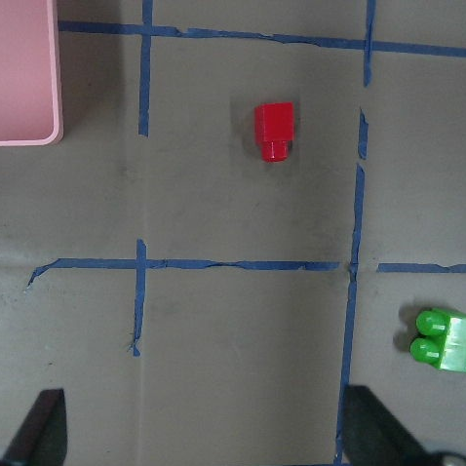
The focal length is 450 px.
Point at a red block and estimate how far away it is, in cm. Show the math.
Position in the image: (273, 130)
Opposite edges: (273, 102), (276, 161)
Apparent size = sqrt((276 - 273)^2 + (161 - 102)^2) = 59 px
True size: about 5.8 cm
Depth = focal length * true size / apparent size = 450 * 5.8 / 59 = 44.2 cm
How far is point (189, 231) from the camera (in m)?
0.483
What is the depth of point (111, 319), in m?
0.485
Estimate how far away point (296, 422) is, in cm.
52.0
